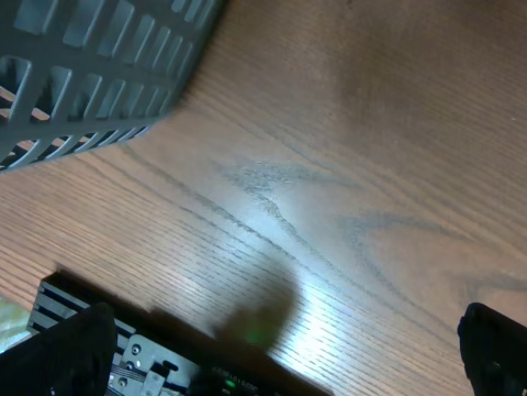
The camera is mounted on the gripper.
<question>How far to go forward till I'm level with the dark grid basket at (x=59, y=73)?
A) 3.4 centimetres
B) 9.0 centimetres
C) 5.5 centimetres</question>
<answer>B</answer>
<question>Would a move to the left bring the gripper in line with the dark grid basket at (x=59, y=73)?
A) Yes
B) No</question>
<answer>A</answer>
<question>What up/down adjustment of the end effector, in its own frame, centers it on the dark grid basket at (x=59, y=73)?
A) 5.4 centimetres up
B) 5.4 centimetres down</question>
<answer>A</answer>
